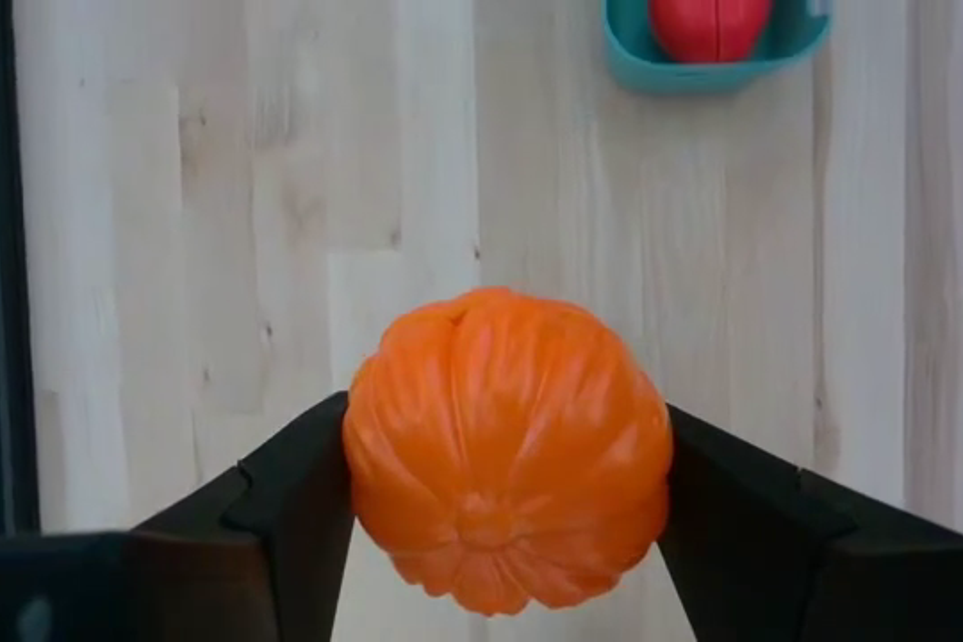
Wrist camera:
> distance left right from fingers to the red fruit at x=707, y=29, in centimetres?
right by 11.1
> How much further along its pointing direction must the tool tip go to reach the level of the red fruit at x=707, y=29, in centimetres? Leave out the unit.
21.4
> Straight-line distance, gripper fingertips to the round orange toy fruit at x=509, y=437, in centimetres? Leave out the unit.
3.7
